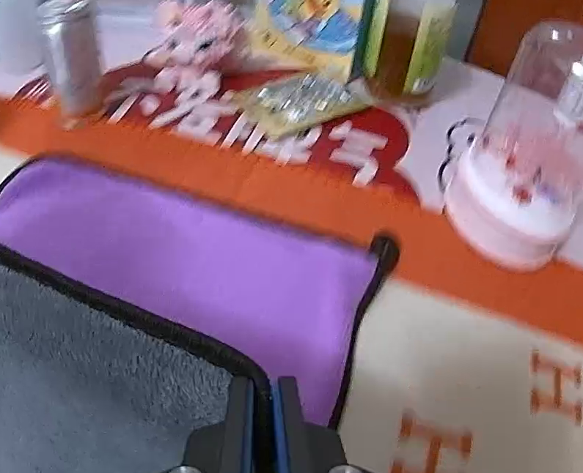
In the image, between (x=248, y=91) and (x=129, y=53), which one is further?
(x=129, y=53)

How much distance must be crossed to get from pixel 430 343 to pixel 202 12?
329 millimetres

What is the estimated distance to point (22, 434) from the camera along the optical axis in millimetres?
149

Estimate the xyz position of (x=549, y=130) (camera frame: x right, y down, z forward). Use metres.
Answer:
(0.167, -0.071, 0.251)

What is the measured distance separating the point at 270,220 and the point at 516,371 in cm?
19.3

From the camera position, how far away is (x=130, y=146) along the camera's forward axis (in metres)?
0.349

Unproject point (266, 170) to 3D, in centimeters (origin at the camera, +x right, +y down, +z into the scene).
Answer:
(-1.9, -5.1, 34.4)

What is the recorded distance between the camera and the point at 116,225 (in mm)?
287

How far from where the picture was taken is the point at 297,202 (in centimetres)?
32.5

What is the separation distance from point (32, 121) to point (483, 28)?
539mm

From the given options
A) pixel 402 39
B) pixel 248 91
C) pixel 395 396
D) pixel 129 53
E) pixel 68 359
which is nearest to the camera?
pixel 68 359

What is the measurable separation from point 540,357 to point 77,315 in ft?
0.915

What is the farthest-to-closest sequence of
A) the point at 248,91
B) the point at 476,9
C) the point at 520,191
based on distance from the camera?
1. the point at 476,9
2. the point at 248,91
3. the point at 520,191

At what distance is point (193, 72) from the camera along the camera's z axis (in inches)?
15.68

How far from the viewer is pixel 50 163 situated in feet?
1.013

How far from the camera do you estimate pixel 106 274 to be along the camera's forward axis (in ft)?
0.859

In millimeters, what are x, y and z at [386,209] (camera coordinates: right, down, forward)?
(71, -21, 331)

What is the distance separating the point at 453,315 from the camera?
0.278 m

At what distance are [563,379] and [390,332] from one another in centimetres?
13.1

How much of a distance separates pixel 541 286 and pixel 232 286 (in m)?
0.228

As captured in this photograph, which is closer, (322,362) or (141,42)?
(322,362)

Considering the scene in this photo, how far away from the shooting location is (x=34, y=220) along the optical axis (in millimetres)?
282
